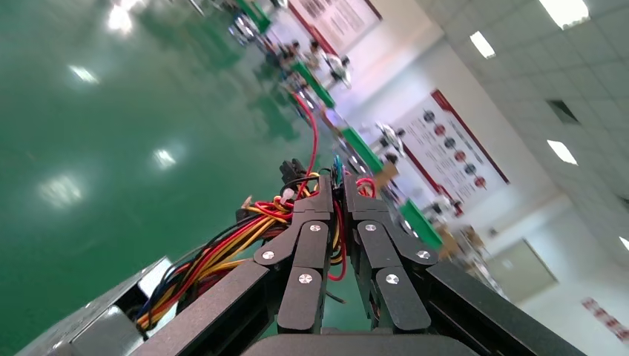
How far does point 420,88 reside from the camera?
5.99 metres

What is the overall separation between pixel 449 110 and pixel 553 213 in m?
2.64

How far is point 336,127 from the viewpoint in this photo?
5800 mm

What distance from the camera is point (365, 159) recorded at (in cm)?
547.4

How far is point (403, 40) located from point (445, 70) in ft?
3.10

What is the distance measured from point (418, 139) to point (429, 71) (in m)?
1.24

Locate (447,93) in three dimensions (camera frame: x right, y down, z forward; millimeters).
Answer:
(2407, -1612, 5920)

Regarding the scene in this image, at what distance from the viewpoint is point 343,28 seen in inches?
231.13

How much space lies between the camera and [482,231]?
19.958 feet

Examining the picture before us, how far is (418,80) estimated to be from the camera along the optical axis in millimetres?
5971

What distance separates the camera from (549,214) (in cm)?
582.5

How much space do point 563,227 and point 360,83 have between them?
4523 millimetres

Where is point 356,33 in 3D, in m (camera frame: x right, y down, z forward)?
(0.722, -2.680, 5.843)

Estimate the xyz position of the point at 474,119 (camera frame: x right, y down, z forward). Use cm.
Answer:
(288.7, -114.4, 589.4)

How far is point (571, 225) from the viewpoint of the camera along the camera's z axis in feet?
18.93

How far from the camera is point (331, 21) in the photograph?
5.88m
